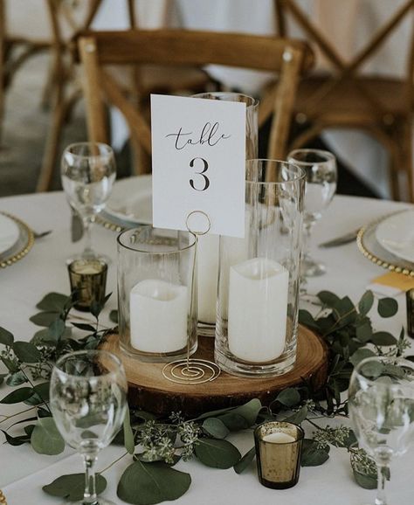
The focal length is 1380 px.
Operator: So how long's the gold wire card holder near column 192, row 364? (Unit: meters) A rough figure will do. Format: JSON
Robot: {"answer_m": 0.2}
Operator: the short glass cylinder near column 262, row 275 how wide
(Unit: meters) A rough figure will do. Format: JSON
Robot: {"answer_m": 0.1}
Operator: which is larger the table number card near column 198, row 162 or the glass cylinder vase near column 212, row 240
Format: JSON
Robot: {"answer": "glass cylinder vase"}
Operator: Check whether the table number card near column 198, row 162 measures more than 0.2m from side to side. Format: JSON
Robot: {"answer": false}
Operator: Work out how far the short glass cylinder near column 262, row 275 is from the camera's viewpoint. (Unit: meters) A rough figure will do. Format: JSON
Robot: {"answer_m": 1.7}
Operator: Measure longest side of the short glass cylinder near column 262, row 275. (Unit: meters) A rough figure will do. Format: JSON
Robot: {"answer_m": 0.3}
